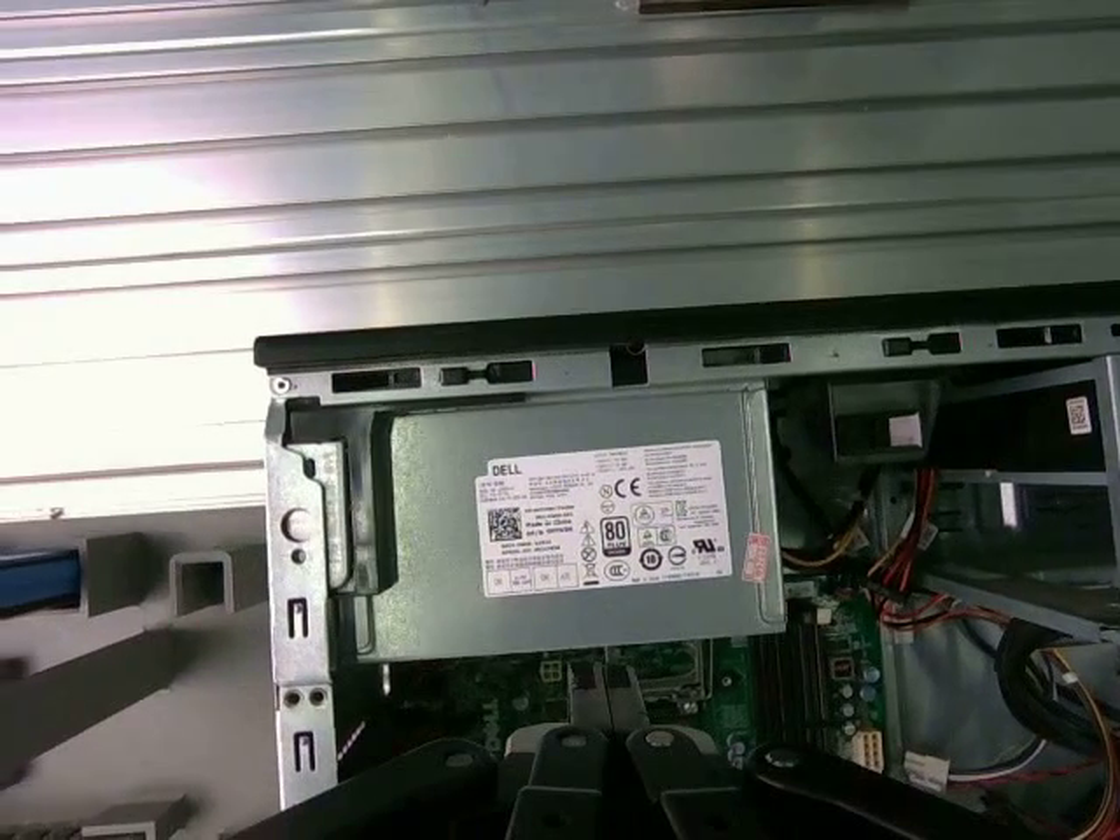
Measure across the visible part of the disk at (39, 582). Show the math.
Real size ~ 2.6 cm
Endpoints: (36, 553), (43, 610)
Size in pixels = sqrt((43 - 36)**2 + (610 - 553)**2) = 57 px
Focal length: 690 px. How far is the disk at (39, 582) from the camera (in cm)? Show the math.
Distance from the camera = focal length * real size / size in pixels = 690 * 2.6 / 57 = 31.5 cm
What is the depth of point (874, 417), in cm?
22.2
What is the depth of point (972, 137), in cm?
39.1
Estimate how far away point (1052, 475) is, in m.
0.25
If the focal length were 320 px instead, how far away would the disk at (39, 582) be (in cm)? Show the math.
Distance from the camera = focal length * real size / size in pixels = 320 * 2.6 / 57 = 14.6 cm
